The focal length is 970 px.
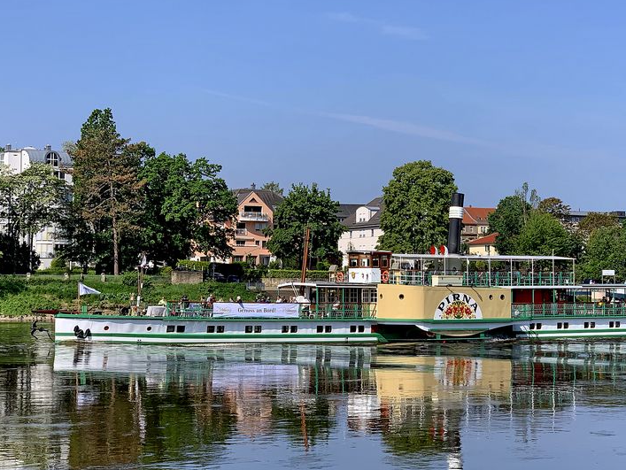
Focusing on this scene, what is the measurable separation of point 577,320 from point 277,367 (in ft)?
87.6

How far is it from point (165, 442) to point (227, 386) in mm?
13107

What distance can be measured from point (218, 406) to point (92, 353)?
1942 centimetres

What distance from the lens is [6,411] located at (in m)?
38.1

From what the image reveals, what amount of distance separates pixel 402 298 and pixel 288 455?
33.7 metres

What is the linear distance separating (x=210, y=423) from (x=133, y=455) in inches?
235

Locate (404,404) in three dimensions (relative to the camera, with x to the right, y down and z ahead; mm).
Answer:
(3843, 7125, 40751)

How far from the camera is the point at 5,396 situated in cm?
4174

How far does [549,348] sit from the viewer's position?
63.6m

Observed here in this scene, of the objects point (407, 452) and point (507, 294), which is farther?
point (507, 294)

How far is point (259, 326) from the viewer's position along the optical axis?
62.7m

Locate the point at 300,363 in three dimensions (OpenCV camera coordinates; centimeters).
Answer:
(-70, 730, 5516)

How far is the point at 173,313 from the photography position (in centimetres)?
6264

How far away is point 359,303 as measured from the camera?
6562cm

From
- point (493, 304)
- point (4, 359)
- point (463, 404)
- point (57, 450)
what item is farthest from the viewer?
point (493, 304)

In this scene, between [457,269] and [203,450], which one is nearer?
[203,450]

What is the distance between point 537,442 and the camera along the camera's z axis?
110 ft

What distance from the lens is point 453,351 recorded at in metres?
60.4

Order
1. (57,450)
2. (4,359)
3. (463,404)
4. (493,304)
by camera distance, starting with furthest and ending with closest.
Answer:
(493,304), (4,359), (463,404), (57,450)

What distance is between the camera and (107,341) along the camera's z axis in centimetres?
6093

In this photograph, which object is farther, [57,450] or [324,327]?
[324,327]

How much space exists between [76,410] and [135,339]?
2213cm

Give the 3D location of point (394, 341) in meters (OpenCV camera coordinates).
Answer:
(5.51, 7.19, 65.43)
